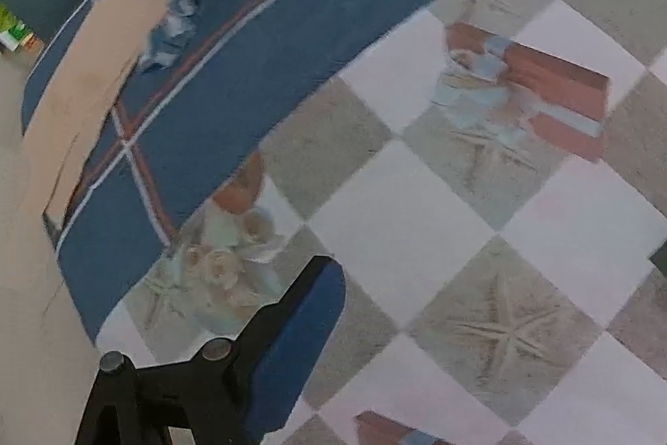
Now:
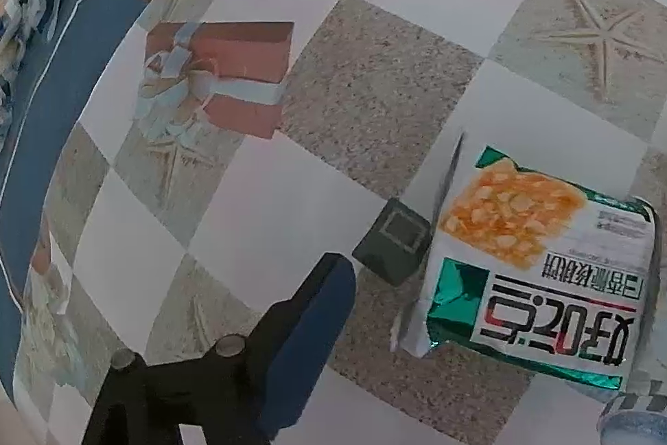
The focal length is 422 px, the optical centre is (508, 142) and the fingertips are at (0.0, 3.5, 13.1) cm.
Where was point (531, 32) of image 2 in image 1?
out of view
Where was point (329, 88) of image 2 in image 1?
[640, 139]
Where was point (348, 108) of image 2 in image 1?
[654, 158]
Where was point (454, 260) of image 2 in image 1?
out of view
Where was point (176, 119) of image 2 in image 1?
[493, 119]
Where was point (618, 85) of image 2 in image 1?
out of view
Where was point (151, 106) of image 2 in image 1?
[458, 96]
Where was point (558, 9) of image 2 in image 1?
out of view
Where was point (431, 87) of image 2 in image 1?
out of view
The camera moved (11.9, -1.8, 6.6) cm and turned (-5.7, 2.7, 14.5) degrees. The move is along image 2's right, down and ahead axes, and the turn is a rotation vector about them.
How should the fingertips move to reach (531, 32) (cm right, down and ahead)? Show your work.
Match in image 1: out of view, so can't triangulate
Depth ≈ 15.5 cm
Right of the camera = (x − centre x) × depth / focal length = (531 − 508) × 15.5 / 422 = 0.8 cm
Down from the camera = (y − centre y) × depth / focal length = (32 − 142) × 15.5 / 422 = -4.0 cm
From the fingertips = (right, down, depth) − fingertips = (0.8, -4.0, 15.5) − (0.0, 3.5, 13.1) = (0.8, -7.5, 2.4) cm
Between the fingers? no
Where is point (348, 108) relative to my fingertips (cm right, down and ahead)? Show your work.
Match in image 1: (654, 158)
Lens distortion: small
With the camera's turn undone = (654, 158) rotated by (5.7, -2.7, -14.5) degrees = (627, 82)
Shift in x = 627 − 348 = 279 px
Pixels from centre = 627 − 508 = 119 px
Depth = (focal length × move right − pixels from centre × move ahead) / shift = (422 × 11.9 − 119 × 6.6) / 279 = (5021.8 − 785.4) / 279 = 4236.4 / 279 = 15.2 cm
Right of the camera ≈ -6.1 cm
Down from the camera ≈ -1.3 cm
From the fingertips = (right, down, depth) − fingertips = (-6.1, -1.3, 15.2) − (0.0, 3.5, 13.1) = (-6.1, -4.8, 2.1) cm
Between the fingers? no
